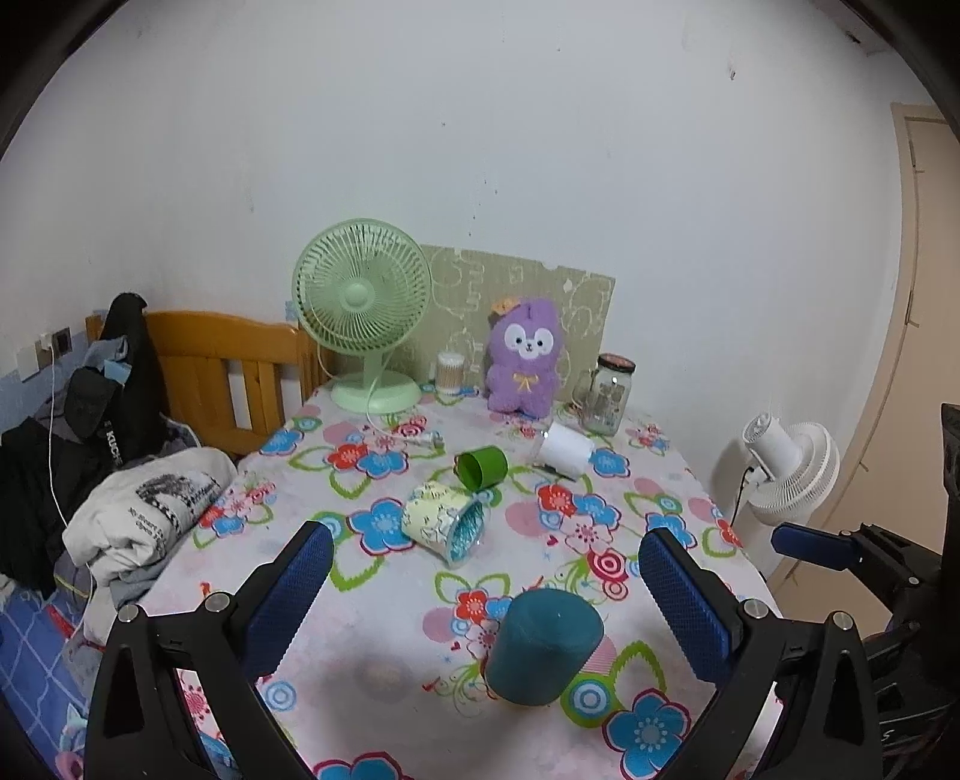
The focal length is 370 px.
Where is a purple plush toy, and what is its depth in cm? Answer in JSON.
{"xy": [525, 345], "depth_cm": 66.6}
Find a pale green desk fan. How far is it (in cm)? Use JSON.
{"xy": [361, 277], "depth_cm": 48.3}
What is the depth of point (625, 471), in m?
0.57
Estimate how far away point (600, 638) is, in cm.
19.3
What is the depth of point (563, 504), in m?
0.47
